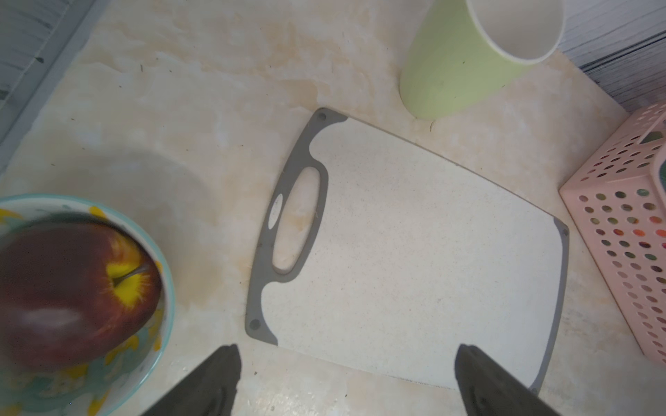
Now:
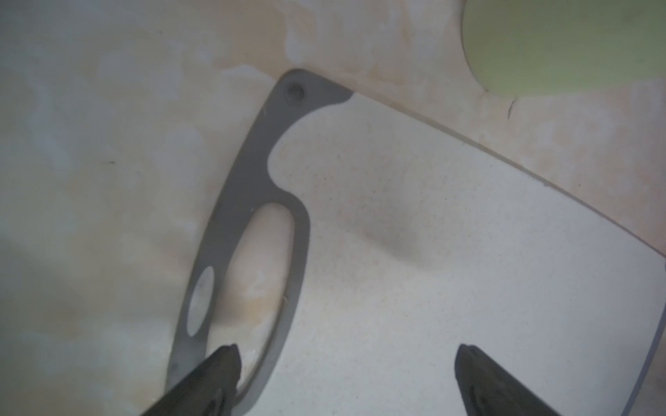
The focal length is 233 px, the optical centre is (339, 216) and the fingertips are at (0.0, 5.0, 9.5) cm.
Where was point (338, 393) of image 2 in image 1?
[344, 277]
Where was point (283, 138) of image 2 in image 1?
[316, 136]
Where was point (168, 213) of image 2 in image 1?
[262, 169]
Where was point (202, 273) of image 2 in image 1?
[277, 196]
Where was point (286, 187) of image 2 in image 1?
[317, 158]
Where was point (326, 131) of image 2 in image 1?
[336, 134]
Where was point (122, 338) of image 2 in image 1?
[236, 228]
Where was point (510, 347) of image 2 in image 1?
[451, 264]
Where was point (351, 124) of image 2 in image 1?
[348, 131]
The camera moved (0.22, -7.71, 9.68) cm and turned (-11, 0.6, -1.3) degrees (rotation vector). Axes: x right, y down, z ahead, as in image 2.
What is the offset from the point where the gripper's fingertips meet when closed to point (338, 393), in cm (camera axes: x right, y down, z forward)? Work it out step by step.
In image 1: (344, 277)
Lens distortion: small
Corrected for the turn = (344, 277) rotated by (11, -0.6, 1.3) degrees = (341, 231)
Parallax in y = 231 - 393 = -162 px
Pixels from centre = 231 - 216 = 15 px
Depth = (focal length * move down - pixels from centre * move ahead) / parallax = (233 * (-7.71) - 15 * 9.68) / (-162) = (-1796.43 - 145.2) / (-162) = -1941.63 / (-162) = 12.0 cm
Right of the camera: about -0.1 cm
Down from the camera: about 8.5 cm
From the fingertips = (right, down, depth) - fingertips = (-0.1, 8.5, 12.0) - (0.0, 5.0, 9.5) = (-0.1, 3.5, 2.5) cm
Is that point where the fingertips would close? no
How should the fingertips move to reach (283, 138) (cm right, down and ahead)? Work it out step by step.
In image 1: (316, 136)
Lens distortion: small, but non-square pixels can throw off triangulation
Depth by eye: about 9.9 cm
Right of the camera: about -2.4 cm
Down from the camera: about -3.1 cm
From the fingertips = (right, down, depth) - fingertips = (-2.4, -3.1, 9.9) - (0.0, 5.0, 9.5) = (-2.4, -8.1, 0.4) cm
Is that point where the fingertips would close? no
